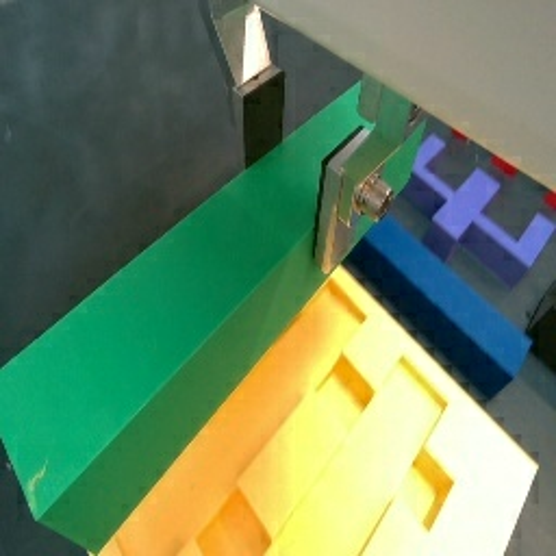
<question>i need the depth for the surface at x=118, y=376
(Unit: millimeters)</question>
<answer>95mm</answer>
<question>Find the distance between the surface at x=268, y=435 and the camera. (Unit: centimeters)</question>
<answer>23.4cm</answer>
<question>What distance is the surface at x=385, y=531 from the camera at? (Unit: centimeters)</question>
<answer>20.1cm</answer>
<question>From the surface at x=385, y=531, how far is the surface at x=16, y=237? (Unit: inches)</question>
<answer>12.4in</answer>
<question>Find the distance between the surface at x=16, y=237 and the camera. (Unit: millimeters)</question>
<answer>271mm</answer>
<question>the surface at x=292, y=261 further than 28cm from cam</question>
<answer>no</answer>
